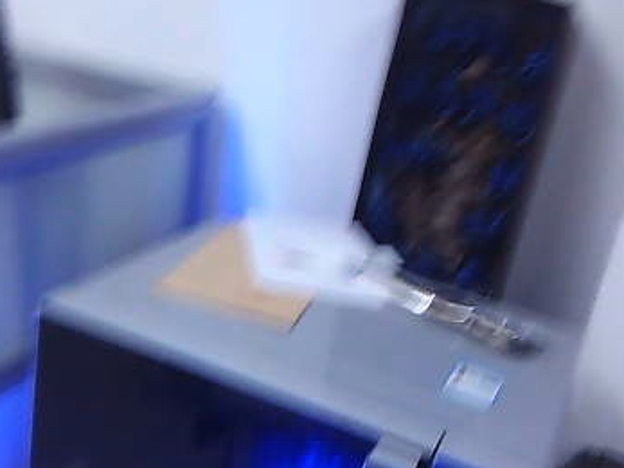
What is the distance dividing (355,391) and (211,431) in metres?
0.13

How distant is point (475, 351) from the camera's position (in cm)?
77.0

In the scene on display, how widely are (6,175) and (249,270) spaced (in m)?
0.27

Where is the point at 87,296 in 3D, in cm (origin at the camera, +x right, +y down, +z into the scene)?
(-20.5, 5.7, 74.6)

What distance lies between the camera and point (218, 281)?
32.29 inches

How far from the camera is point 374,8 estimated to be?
1137mm

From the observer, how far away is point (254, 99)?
1.25m

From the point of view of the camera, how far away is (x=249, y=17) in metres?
1.22

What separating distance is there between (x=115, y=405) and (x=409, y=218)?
0.50m

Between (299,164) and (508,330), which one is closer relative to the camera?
(508,330)

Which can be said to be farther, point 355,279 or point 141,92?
point 141,92

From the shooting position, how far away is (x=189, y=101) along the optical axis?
3.883 feet

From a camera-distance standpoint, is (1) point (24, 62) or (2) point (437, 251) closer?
(2) point (437, 251)

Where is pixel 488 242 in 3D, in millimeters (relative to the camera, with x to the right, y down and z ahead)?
(224, 10, 1036)

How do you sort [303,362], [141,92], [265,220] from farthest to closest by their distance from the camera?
[141,92]
[265,220]
[303,362]

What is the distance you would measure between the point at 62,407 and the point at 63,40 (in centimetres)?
79.8

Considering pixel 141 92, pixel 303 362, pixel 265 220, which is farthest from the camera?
pixel 141 92

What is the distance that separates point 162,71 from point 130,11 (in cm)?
10.2

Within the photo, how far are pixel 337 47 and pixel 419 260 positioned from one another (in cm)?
33.6

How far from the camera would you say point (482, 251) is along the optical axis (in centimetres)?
103.7

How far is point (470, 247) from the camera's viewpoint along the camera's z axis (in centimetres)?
104.3

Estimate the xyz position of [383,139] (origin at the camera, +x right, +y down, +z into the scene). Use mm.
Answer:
(95, -124, 1079)

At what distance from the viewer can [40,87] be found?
4.542ft
